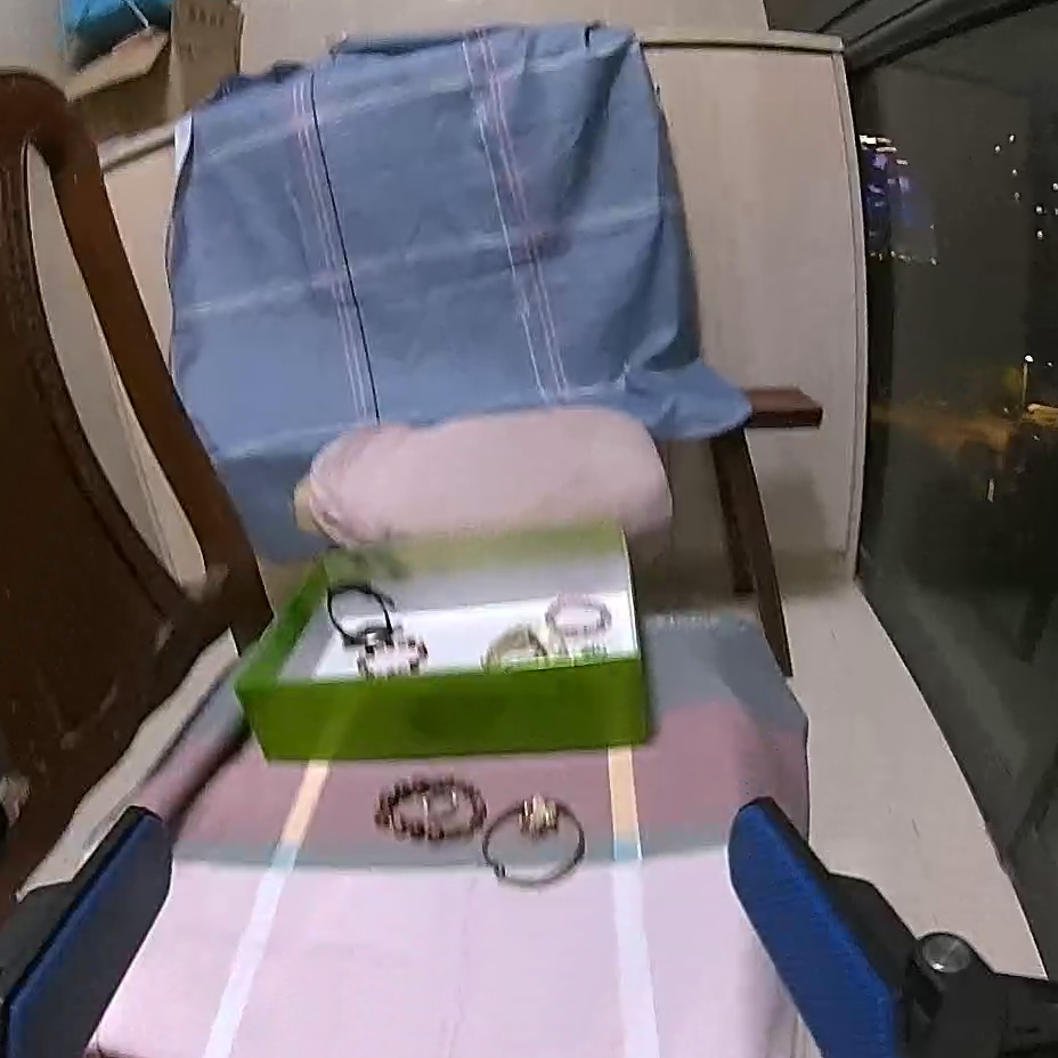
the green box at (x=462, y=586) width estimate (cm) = 31
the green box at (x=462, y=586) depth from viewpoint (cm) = 63
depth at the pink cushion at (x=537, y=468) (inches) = 28
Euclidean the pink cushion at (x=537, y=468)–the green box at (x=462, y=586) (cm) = 17
